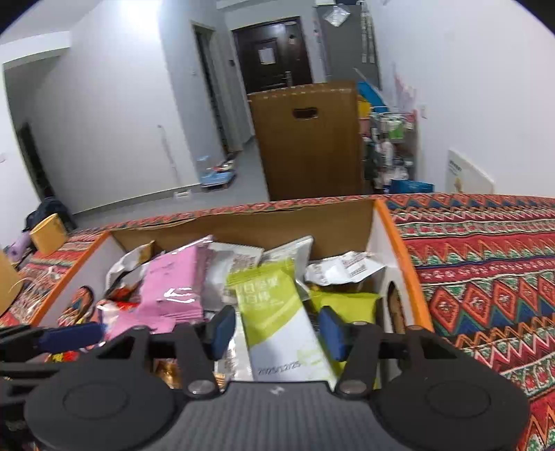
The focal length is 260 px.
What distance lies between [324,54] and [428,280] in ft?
8.853

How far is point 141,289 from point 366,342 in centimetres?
20.2

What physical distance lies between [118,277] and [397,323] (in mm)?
264

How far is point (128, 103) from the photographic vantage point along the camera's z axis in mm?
2063

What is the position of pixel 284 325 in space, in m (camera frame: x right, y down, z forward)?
(0.003, 0.047, 0.156)

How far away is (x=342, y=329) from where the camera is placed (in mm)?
94

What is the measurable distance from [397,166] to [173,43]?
2497 mm

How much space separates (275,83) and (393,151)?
3.115 metres

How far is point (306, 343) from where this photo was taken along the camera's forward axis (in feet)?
0.465

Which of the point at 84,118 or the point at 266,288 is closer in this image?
the point at 266,288

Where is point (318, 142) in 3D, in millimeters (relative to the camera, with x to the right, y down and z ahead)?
(140, -383, 852)

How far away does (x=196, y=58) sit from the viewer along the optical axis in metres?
2.345

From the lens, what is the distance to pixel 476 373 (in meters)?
0.049

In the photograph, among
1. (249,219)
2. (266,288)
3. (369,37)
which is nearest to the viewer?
(266,288)

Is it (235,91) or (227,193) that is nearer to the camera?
(227,193)

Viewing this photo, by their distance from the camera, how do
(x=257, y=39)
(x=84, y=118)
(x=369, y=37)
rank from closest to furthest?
(x=369, y=37) → (x=84, y=118) → (x=257, y=39)

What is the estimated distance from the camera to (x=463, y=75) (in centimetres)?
64.9

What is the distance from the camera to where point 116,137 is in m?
2.322

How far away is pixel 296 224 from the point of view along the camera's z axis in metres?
0.244

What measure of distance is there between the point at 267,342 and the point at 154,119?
2780mm

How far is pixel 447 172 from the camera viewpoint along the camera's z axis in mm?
1024

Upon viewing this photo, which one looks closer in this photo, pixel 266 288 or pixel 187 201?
pixel 266 288

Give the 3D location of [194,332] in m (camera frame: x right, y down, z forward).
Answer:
(-0.030, 0.029, 0.085)
